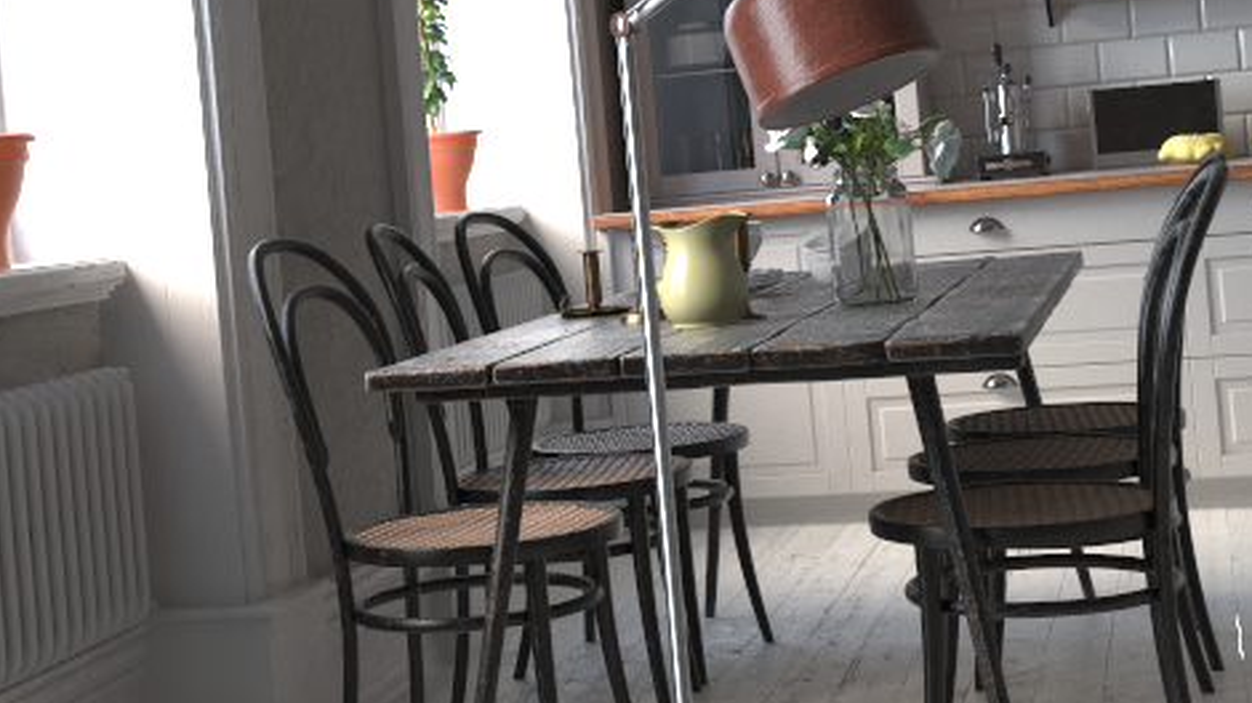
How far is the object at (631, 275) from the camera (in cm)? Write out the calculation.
Opposite edges: (654, 226), (654, 310)
True span ≈ 13.7 cm
Apparent span = 310 - 226 = 84 px
Focal length ≈ 2360 px
Depth = focal length * true span / apparent span = 2360 * 13.7 / 84 = 384.9 cm
